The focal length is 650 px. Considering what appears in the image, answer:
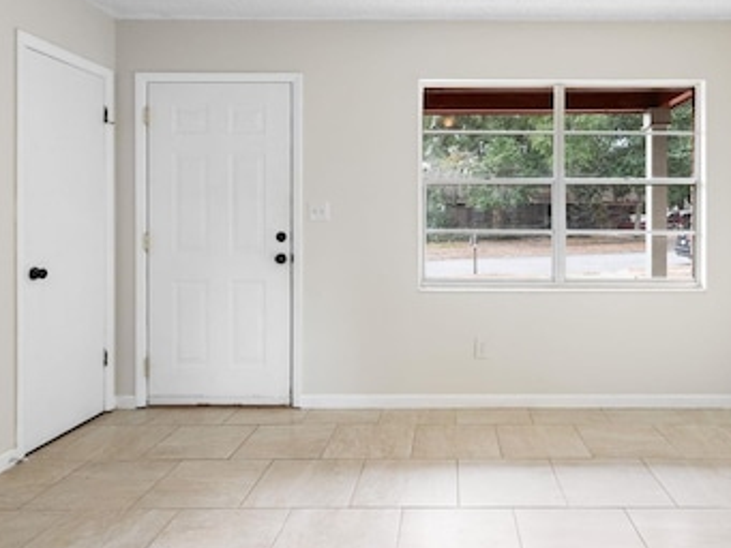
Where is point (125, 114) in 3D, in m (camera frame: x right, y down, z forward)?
(-1.49, -1.02, 4.23)

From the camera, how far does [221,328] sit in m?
4.29

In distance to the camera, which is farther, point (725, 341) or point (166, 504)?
point (725, 341)

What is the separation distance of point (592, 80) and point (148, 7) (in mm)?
2749

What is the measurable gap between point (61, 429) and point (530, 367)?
271 centimetres

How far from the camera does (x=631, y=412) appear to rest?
392 cm

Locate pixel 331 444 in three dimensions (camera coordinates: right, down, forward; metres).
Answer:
(-0.16, 0.90, 3.61)

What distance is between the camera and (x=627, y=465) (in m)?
3.14

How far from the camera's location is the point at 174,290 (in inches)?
170

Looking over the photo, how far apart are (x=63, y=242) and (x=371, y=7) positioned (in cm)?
218

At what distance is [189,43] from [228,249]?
1.33m

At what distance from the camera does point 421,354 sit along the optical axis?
4153 mm

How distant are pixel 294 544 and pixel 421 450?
3.42ft

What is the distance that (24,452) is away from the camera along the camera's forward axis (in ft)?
11.7

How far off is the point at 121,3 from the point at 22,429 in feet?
7.84

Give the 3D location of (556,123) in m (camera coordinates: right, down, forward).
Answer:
(1.24, -0.98, 4.02)

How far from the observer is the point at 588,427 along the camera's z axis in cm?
370

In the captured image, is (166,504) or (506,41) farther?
(506,41)

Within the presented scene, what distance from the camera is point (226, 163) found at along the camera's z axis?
13.8 feet

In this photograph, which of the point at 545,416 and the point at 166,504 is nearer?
the point at 166,504

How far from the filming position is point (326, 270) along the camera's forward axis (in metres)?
4.17
